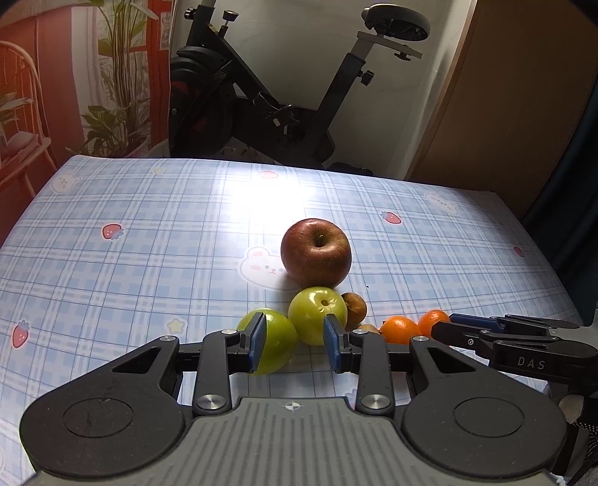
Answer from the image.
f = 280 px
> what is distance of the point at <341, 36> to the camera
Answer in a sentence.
From the viewpoint of this photo, the point at <341, 36> is 34.8 in away.
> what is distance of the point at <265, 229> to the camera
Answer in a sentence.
From the viewpoint of this photo, the point at <265, 229> is 12.3 in away.
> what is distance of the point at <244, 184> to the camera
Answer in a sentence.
From the viewpoint of this photo, the point at <244, 184> is 14.3 in away.
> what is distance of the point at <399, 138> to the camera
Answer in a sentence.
From the viewpoint of this photo, the point at <399, 138> is 43.0 in away.
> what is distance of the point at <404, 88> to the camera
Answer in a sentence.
From the viewpoint of this photo, the point at <404, 88> is 37.1 in away.
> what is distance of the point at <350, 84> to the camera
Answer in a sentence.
From the viewpoint of this photo, the point at <350, 84> is 29.8 in away.
